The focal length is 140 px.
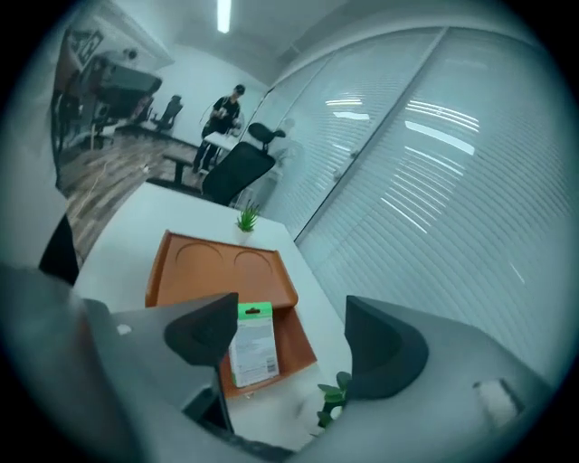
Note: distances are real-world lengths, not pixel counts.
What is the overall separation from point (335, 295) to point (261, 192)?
0.959m

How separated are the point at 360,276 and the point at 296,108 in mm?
1403

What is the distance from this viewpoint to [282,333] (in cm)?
26.3

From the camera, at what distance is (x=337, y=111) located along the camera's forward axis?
1.876ft

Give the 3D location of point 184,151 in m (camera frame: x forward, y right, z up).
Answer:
(2.630, -2.652, 1.954)

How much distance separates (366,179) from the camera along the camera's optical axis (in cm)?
41.6

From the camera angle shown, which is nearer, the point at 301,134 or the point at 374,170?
the point at 374,170

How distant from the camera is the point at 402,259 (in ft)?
0.947

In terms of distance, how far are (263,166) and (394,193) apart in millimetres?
778

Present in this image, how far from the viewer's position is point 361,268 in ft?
1.235

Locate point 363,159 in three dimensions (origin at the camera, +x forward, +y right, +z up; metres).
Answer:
(0.437, 0.269, 0.258)

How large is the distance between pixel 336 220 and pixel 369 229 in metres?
0.137

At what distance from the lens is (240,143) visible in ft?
3.229

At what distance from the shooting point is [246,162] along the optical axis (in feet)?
2.989

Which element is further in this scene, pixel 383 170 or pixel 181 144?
pixel 181 144

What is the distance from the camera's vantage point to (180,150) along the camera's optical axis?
8.409 ft

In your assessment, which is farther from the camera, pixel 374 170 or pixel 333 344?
pixel 374 170
